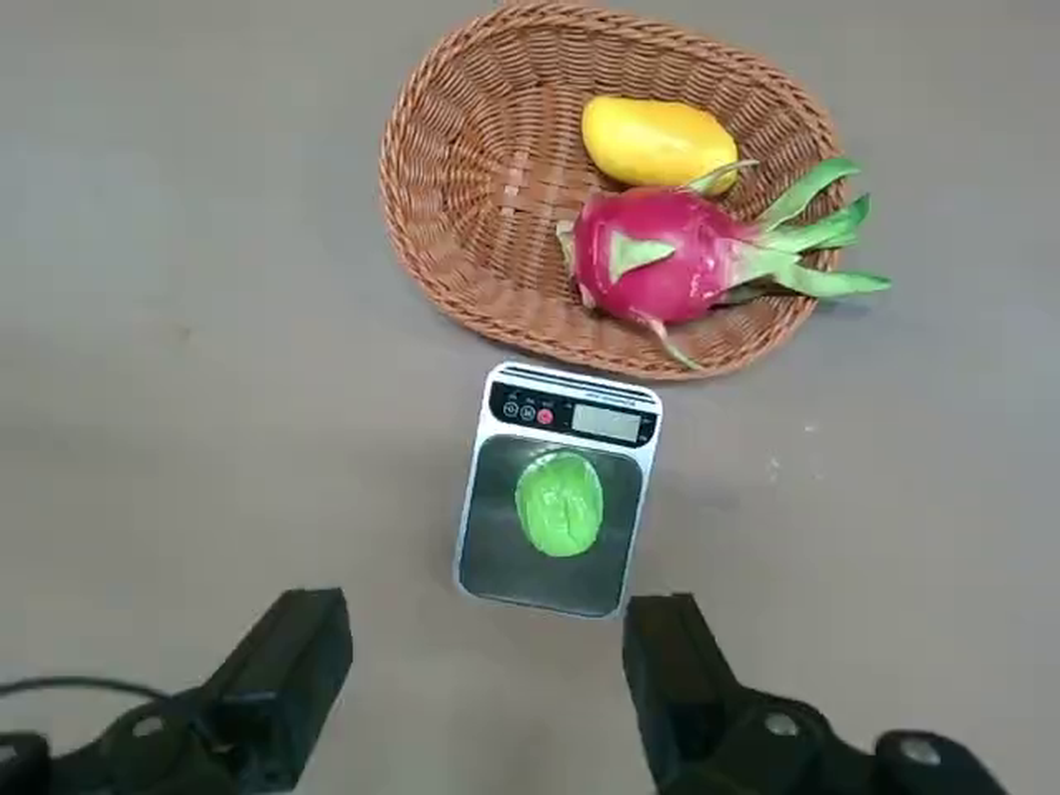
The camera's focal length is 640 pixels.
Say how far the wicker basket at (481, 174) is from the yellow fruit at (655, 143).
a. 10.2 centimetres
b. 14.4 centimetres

b

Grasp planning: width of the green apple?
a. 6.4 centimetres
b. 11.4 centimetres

a

